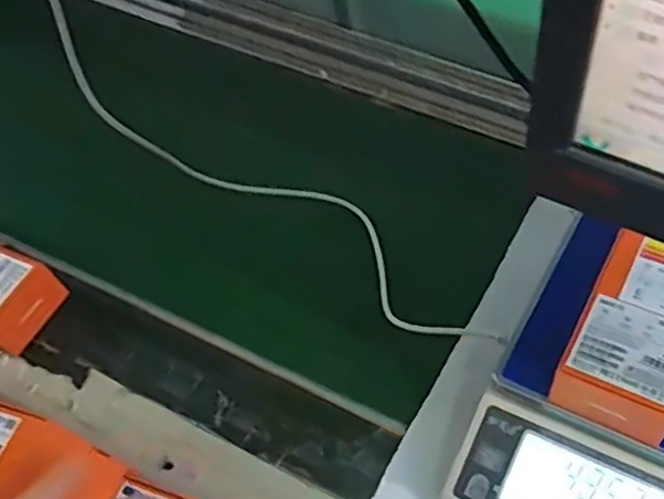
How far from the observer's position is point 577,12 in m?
0.187

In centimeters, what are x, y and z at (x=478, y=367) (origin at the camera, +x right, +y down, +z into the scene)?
(14.5, 11.7, 64.3)

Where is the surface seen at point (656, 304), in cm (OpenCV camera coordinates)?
(25.2, 4.2, 49.3)

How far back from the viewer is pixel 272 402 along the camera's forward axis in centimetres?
71.8

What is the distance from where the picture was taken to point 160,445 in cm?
69.7

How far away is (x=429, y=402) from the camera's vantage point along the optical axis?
0.651 meters

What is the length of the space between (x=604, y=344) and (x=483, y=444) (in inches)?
5.46

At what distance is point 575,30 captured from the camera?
19.1 centimetres

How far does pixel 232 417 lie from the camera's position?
2.287 ft

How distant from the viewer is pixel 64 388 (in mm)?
759

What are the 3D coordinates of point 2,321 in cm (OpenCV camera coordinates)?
(-34.0, 8.4, 77.4)

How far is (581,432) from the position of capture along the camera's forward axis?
52.4 cm

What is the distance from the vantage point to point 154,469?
683 mm
